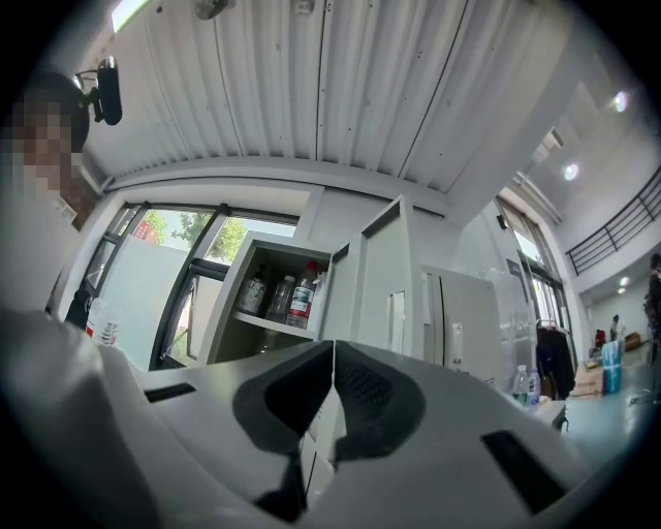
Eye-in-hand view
Camera-to-door @ [377, 290] range? Roughly is fine. Don't use digits. Answer: twenty-three centimetres
Camera-to-point at [406, 215] range? Roughly is fine. Don't use digits. Answer: twenty-one centimetres
Camera-to-point at [408, 183] range? Roughly is fine. Don't use digits. Answer: one hundred twenty-one centimetres
Camera-to-point at [469, 203] range? Roughly is fine. Don't use digits. Answer: ninety-seven centimetres
